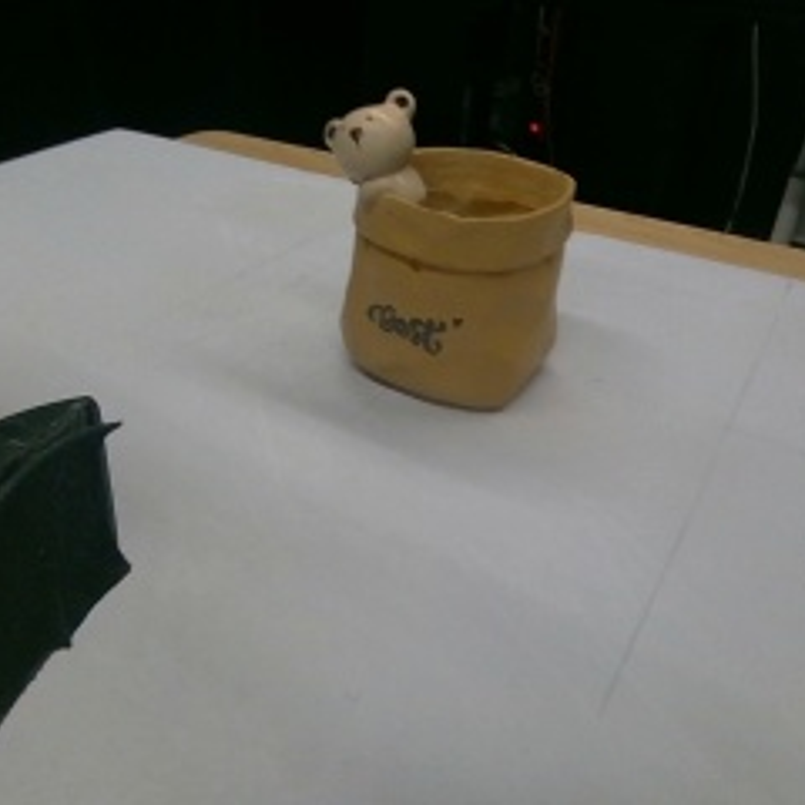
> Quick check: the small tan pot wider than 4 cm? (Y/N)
Y
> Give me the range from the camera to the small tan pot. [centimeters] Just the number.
24.6
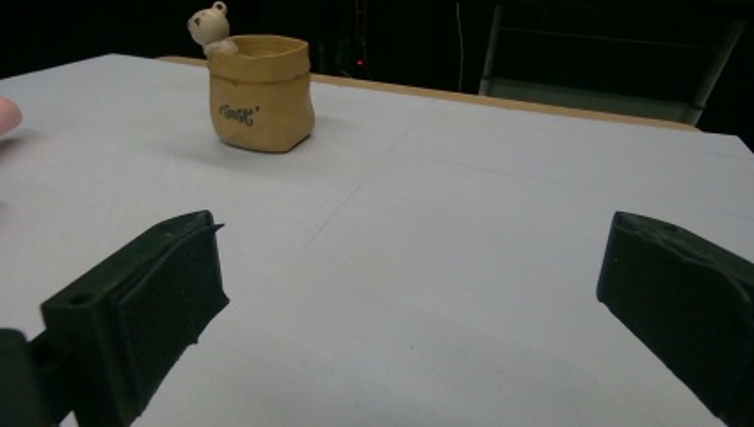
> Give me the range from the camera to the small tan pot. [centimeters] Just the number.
27.9
